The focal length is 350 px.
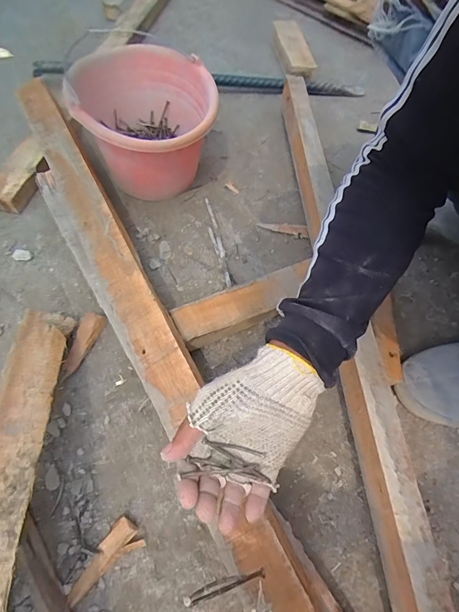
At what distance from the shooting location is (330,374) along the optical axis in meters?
0.315

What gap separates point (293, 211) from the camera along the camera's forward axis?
0.656 metres

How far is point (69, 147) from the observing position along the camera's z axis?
1.828 ft

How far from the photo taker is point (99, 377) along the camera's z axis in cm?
49.2

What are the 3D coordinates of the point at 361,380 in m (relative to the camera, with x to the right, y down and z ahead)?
(0.154, 0.087, 0.409)

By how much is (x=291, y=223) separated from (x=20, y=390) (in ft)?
1.609

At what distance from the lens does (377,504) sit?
1.230ft

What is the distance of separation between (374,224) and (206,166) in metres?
0.451

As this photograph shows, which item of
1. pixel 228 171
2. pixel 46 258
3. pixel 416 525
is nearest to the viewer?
pixel 416 525

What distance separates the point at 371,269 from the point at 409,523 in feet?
0.812

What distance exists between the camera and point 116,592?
1.259 feet

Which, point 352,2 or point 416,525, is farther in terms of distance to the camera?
point 352,2

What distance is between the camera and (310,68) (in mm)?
813

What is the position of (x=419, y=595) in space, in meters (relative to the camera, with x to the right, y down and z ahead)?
(0.169, 0.257, 0.312)

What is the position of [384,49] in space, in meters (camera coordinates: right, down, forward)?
(0.160, -0.265, 0.362)

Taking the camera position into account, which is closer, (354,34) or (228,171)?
(228,171)

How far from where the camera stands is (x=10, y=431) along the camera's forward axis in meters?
0.358

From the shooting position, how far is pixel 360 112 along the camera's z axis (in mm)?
818

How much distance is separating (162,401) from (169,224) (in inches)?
13.35

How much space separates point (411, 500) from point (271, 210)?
0.492m

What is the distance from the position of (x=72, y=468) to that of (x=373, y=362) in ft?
1.288

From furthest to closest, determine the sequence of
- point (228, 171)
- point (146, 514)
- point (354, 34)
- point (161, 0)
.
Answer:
point (354, 34)
point (161, 0)
point (228, 171)
point (146, 514)

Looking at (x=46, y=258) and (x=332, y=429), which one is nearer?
(x=332, y=429)
